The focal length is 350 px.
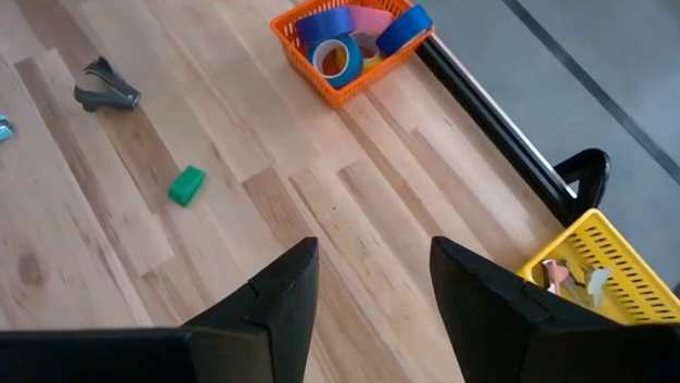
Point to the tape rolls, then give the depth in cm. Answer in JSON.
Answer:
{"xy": [345, 43], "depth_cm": 37.3}

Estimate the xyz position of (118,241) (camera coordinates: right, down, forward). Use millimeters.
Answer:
(-211, 47, 337)

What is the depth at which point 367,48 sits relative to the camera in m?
0.41

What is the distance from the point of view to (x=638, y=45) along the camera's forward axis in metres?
1.71

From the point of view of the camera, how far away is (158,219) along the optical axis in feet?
1.14

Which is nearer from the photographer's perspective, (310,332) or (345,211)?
(310,332)

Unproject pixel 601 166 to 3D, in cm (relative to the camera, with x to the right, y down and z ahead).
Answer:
(28.5, -2.7, 37.5)

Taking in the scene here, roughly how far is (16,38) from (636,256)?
69.0 cm

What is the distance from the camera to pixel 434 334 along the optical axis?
345 mm

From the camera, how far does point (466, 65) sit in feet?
5.04

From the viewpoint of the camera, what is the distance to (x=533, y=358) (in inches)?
2.27

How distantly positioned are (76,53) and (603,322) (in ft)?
1.67

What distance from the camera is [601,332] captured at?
0.04 m

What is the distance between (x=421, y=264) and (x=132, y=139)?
1.079 feet

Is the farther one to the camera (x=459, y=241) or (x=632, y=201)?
(x=632, y=201)

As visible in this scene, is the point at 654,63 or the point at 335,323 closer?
the point at 335,323

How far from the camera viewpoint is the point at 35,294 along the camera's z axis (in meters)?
0.31

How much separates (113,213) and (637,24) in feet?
7.90
